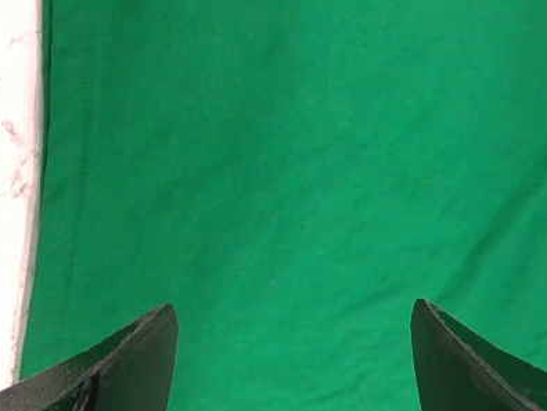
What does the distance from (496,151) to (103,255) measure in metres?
0.25

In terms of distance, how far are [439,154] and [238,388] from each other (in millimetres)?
179

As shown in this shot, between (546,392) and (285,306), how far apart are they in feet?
0.73

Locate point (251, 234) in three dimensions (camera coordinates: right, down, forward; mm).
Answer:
(-11, 15, 277)

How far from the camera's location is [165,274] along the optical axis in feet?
0.86

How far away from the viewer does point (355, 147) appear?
0.29m

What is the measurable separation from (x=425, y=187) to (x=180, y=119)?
0.15m

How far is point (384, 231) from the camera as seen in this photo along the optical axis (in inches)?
12.43

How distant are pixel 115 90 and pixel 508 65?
0.771ft

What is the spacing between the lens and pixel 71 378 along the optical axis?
91mm

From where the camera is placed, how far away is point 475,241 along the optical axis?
0.35m

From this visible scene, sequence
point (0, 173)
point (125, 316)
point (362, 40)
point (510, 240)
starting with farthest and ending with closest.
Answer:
point (510, 240) → point (362, 40) → point (125, 316) → point (0, 173)

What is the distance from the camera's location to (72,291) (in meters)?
0.24

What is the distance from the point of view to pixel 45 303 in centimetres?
24.0

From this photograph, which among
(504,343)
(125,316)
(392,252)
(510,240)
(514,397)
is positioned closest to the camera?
(514,397)

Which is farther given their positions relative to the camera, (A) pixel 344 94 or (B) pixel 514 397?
(A) pixel 344 94

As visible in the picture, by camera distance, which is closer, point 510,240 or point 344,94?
point 344,94

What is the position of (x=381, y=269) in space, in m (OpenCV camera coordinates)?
(0.065, 0.038, 0.322)

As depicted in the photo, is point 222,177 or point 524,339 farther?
point 524,339

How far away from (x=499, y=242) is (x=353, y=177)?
135 millimetres

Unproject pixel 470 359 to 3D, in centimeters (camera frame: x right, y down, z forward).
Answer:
(3.6, 2.8, 9.6)

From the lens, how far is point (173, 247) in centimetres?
26.0

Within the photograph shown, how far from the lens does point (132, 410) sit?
0.346 ft
